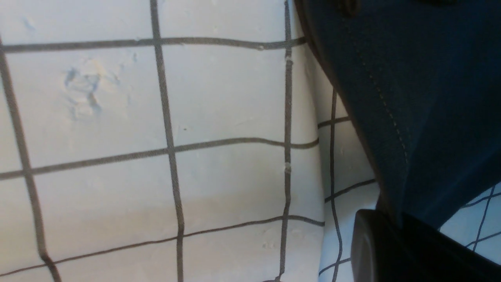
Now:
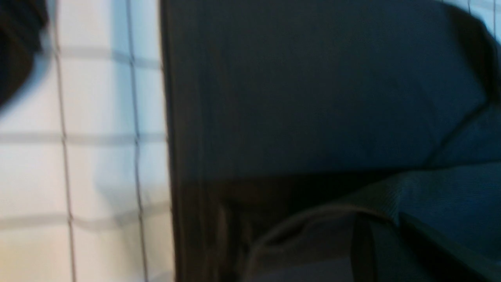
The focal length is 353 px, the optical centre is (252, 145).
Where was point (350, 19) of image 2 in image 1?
out of view
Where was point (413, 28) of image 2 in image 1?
out of view
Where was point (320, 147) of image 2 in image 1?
out of view
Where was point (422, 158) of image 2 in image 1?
out of view
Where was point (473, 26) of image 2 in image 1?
out of view
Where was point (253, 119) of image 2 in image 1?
out of view
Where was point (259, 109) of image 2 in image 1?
out of view
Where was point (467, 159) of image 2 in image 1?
out of view
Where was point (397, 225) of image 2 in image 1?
on the gripper
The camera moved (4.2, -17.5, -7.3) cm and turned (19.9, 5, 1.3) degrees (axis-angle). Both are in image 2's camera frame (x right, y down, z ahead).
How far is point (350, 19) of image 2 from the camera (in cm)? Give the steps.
Match in image 1: out of view, so can't triangulate
Estimated depth ≈ 28.3 cm
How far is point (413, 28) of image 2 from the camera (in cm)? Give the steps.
Match in image 1: out of view, so can't triangulate
Estimated depth ≈ 31.8 cm
